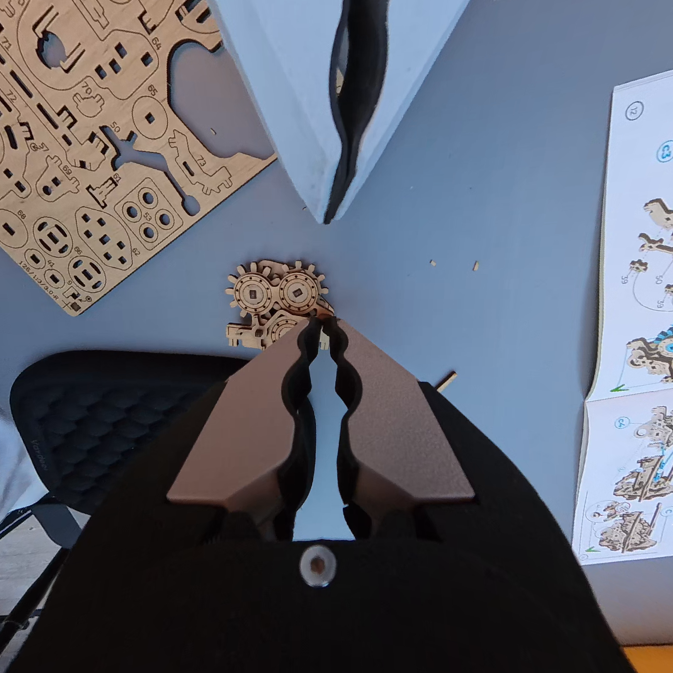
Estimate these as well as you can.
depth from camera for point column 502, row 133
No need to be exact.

~0.14 meters

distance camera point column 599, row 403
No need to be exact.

~0.19 meters

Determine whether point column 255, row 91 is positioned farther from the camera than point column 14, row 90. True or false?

false

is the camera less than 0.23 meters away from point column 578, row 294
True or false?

true

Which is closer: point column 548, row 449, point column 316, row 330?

point column 316, row 330

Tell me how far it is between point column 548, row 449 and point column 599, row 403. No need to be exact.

~0.04 meters

